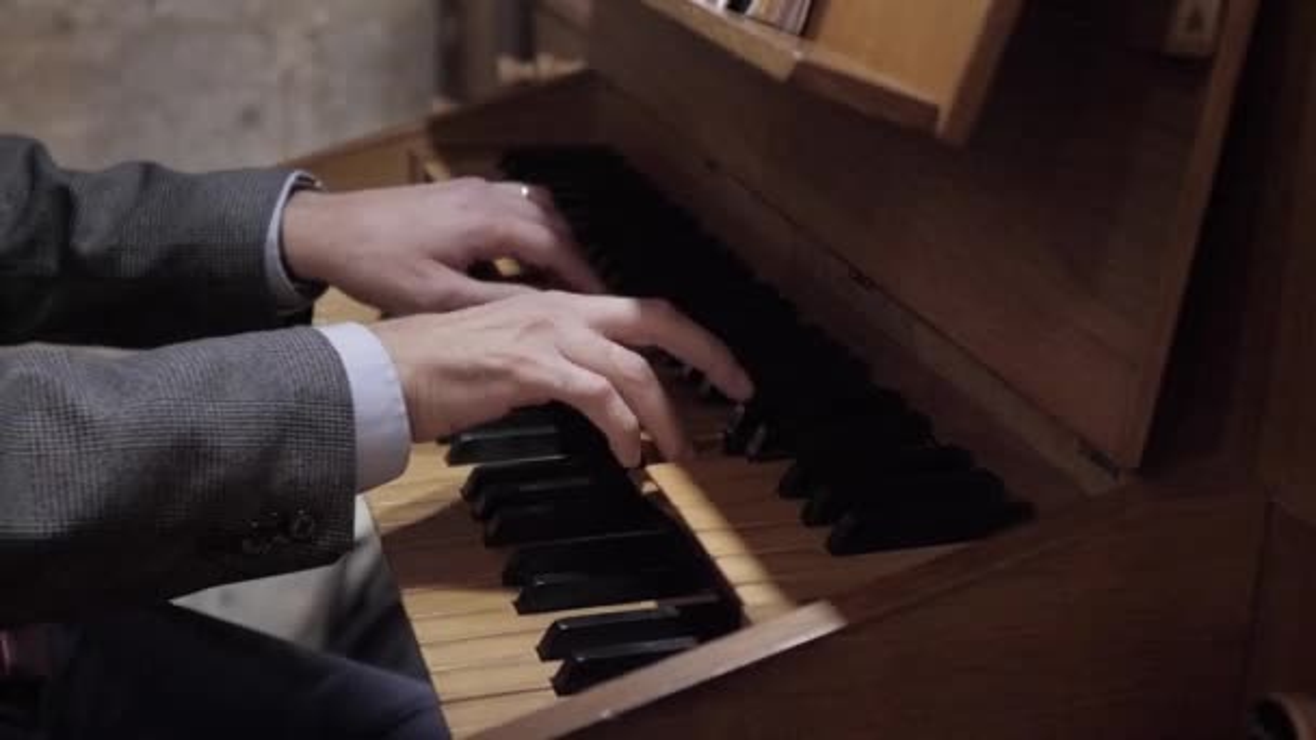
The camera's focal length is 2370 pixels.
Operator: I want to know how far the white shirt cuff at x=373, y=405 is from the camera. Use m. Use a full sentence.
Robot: Looking through the camera, the white shirt cuff at x=373, y=405 is about 1.006 m away.
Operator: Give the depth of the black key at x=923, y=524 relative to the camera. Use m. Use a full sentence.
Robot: The distance between the lens and the black key at x=923, y=524 is 0.960 m.
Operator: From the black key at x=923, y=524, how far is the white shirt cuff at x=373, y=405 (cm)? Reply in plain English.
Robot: Straight-line distance, the black key at x=923, y=524 to the white shirt cuff at x=373, y=405: 23.8 cm.
